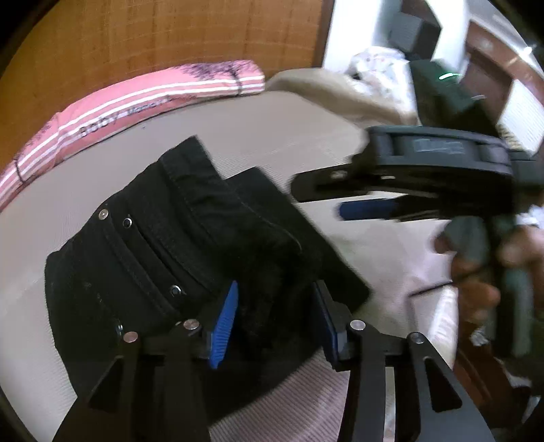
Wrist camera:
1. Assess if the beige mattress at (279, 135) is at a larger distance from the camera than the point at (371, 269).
Yes
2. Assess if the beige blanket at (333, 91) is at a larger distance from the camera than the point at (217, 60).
Yes
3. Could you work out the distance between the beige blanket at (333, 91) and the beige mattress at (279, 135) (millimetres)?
Around 399 millimetres
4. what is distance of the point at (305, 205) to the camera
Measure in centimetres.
Around 26.6 centimetres
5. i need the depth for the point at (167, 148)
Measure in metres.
Around 0.304 metres
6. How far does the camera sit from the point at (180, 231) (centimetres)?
Around 14.9 centimetres
